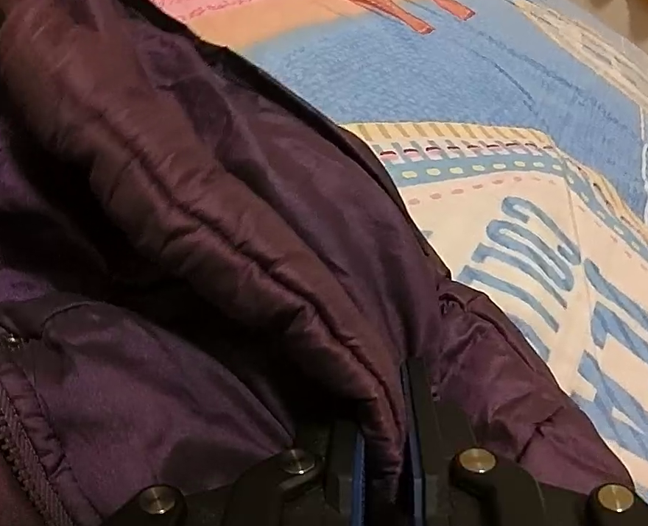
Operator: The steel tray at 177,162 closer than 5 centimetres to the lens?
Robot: No steel tray in this image.
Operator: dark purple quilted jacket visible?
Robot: Yes.
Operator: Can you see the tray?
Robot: No.
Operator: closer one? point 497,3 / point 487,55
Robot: Point 487,55.
